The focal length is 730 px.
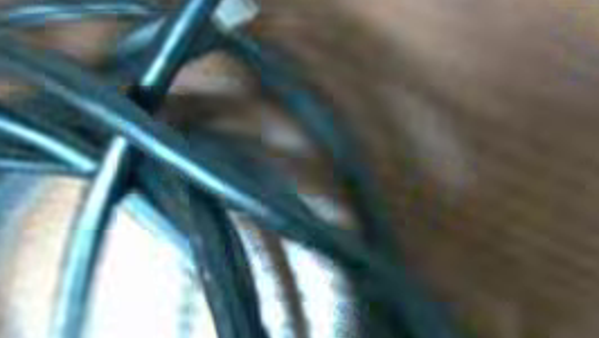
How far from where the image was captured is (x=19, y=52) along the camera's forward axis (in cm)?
12.5

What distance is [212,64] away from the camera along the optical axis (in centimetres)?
12.6

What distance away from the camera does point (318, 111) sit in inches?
4.80

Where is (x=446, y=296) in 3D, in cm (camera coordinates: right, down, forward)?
(2.4, 2.1, 12.0)

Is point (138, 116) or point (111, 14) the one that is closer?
point (138, 116)

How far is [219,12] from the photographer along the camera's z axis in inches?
4.87

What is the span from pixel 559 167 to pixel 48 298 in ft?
0.302

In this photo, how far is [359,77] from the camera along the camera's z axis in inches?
4.79

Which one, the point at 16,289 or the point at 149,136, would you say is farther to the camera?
the point at 16,289

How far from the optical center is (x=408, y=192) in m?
0.121

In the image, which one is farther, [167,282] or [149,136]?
[167,282]

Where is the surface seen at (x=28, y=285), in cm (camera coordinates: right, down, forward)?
(-5.1, 2.2, 13.4)

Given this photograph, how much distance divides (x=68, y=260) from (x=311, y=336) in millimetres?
46

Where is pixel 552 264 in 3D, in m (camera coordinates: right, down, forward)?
(0.040, 0.015, 0.117)

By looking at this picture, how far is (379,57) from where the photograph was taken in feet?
0.397

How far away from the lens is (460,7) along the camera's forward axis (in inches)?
4.65

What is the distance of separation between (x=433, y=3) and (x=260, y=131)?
0.035 metres

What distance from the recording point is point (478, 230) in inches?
4.67

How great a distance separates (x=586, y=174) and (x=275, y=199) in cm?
4.8

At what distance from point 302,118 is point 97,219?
0.128 ft
